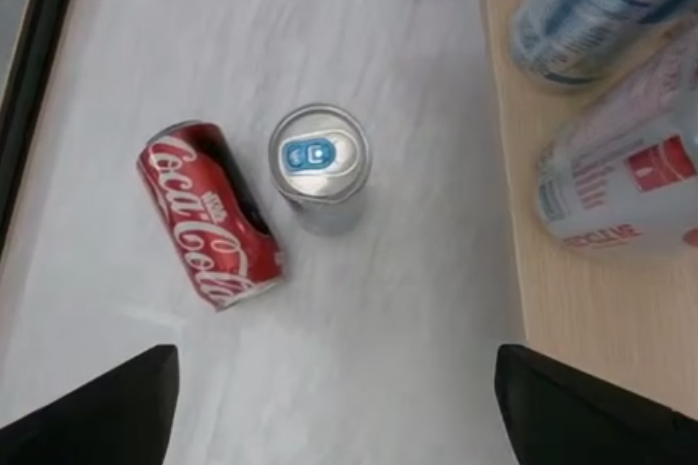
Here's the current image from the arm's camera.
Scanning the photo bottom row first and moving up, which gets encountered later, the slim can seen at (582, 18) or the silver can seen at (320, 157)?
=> The slim can
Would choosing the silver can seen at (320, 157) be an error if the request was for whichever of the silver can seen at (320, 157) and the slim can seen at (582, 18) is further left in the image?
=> No
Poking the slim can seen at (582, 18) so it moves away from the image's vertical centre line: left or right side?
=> Left
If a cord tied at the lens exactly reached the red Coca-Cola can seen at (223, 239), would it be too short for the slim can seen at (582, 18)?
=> No
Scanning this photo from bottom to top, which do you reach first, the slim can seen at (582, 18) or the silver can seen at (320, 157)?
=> The silver can
